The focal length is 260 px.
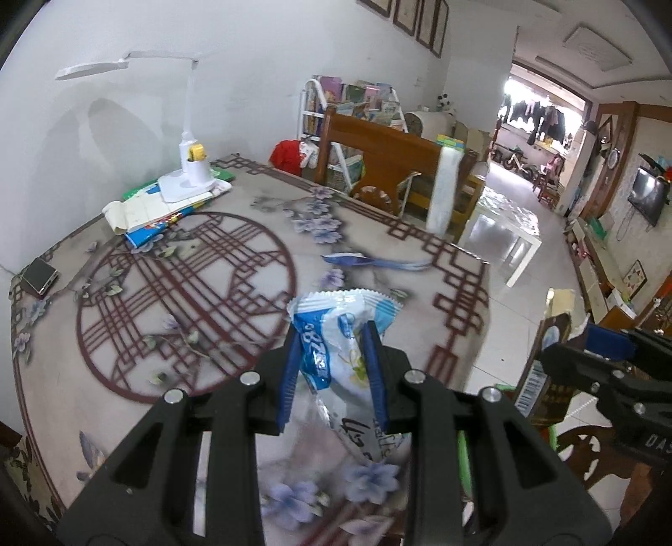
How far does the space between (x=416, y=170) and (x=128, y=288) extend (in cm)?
66.0

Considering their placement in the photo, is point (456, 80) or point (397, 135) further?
point (456, 80)

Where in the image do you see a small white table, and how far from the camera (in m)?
(510,211), 1.553 m

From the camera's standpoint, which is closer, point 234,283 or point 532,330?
point 234,283

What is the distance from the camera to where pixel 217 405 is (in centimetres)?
6.3

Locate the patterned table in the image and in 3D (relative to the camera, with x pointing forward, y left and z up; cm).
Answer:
(176, 286), at (37.1, 26.2, -3.8)

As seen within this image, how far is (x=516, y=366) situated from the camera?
1.108 m

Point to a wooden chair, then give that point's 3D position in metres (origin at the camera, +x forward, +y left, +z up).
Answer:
(378, 164), at (0.622, -0.112, 0.253)

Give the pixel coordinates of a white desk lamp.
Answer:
(189, 167)

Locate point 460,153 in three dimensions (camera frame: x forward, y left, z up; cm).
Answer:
(48.2, -27.5, 24.1)

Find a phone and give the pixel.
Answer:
[40, 275]

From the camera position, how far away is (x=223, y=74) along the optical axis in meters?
0.625

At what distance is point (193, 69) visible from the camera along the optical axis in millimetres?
443

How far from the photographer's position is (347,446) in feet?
0.770

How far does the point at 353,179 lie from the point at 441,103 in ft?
8.704

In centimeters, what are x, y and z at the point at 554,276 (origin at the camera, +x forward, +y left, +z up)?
(179.7, -209.0, -12.8)

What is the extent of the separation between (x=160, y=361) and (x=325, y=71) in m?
1.282

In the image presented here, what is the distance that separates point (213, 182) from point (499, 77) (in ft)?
11.977

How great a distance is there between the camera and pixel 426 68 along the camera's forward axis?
1.933 metres

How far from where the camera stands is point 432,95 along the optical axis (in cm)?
243.5

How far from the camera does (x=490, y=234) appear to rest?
2.113m
